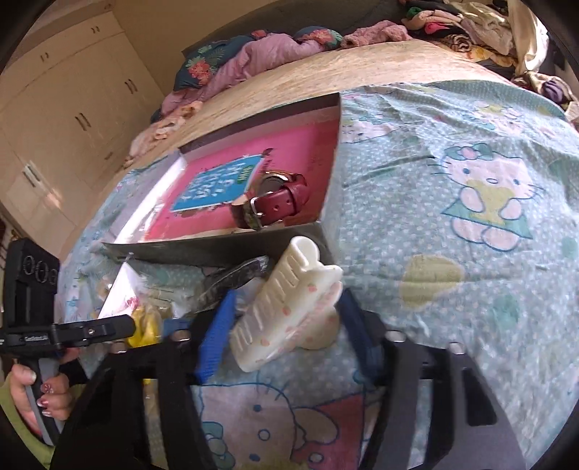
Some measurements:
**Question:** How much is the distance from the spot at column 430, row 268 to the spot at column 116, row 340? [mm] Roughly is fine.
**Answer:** 220

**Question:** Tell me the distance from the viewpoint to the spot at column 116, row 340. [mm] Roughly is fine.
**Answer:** 120

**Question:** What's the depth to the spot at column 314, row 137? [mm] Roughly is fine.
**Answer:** 241

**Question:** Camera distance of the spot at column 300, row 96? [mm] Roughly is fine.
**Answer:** 402

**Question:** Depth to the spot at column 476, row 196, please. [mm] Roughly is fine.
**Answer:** 108

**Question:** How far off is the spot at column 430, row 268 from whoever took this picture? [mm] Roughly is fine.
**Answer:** 101

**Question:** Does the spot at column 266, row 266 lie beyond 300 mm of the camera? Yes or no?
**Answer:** No.

